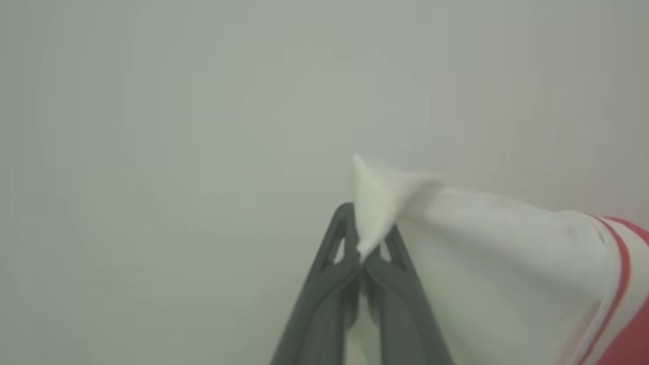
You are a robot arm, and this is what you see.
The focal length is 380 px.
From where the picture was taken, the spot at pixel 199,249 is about 0.285m away.
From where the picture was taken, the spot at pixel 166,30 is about 0.253m away.
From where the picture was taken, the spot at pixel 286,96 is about 0.255m away.
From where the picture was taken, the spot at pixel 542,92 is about 0.240m away.
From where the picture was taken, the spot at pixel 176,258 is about 0.288m away.
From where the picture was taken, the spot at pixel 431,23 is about 0.237m away.
